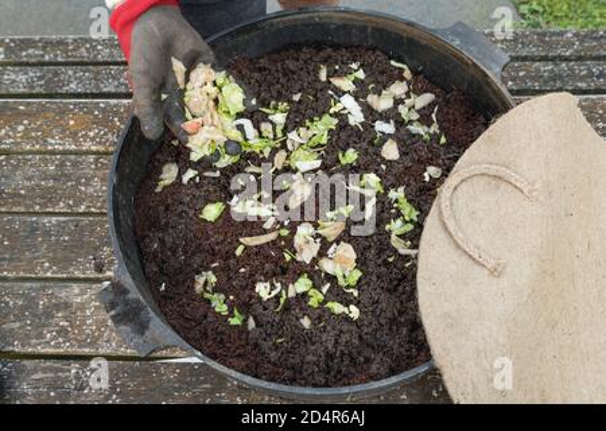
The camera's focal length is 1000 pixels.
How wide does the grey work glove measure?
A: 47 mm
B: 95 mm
B
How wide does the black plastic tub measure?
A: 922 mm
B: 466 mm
B
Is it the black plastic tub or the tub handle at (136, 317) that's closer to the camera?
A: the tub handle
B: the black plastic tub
A
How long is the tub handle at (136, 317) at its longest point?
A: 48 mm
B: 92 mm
B
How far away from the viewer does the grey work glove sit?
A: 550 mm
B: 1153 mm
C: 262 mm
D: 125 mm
B
